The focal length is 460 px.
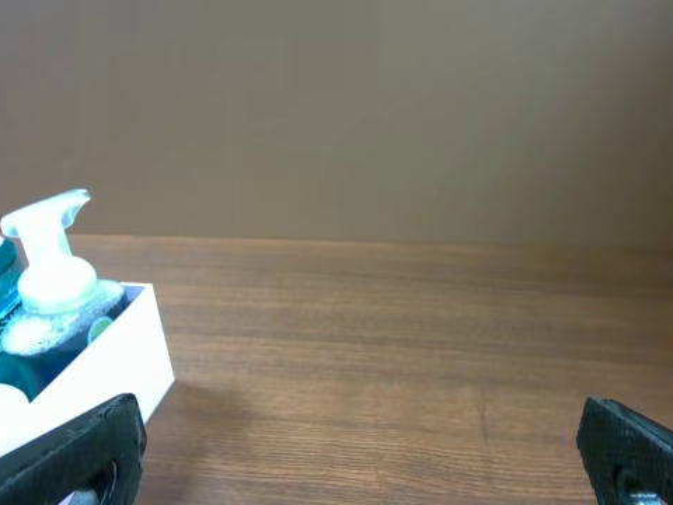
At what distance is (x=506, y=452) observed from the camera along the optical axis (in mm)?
305

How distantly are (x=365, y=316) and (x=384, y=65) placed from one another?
0.29 metres

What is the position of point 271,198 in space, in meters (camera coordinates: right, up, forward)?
(-0.087, 0.073, 0.627)

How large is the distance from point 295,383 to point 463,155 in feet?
1.16

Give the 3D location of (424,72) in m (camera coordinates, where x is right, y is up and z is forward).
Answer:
(0.104, 0.212, 0.527)

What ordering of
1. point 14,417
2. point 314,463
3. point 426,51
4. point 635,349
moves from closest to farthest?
point 14,417 < point 314,463 < point 635,349 < point 426,51

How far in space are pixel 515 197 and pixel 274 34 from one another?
359 mm

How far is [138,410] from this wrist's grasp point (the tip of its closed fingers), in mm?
48

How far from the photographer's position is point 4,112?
0.62 meters

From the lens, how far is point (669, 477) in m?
0.07

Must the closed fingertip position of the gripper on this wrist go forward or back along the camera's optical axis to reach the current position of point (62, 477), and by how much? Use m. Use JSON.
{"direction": "back", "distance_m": 0.022}

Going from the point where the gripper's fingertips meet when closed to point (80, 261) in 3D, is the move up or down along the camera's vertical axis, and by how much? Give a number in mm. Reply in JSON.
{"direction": "up", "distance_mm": 29}

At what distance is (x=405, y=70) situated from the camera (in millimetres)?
530

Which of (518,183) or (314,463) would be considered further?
(518,183)

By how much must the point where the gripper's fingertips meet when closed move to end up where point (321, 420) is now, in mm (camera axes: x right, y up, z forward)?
(-18, -91, 249)

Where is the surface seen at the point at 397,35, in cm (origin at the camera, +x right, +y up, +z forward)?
(7.0, 24.8, 51.3)

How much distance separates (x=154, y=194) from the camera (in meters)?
0.65

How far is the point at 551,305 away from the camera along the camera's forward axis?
468 millimetres

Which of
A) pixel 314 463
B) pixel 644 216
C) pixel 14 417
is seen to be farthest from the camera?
pixel 644 216

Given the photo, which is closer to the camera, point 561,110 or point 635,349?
point 635,349

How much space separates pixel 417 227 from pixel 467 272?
109 millimetres

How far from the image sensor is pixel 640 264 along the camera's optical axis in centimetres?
54.2

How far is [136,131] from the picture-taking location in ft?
2.00

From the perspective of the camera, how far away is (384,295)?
50.0 cm

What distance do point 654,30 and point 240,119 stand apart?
1.612 feet

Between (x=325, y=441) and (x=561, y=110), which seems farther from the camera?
(x=561, y=110)

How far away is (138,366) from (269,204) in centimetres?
33.7
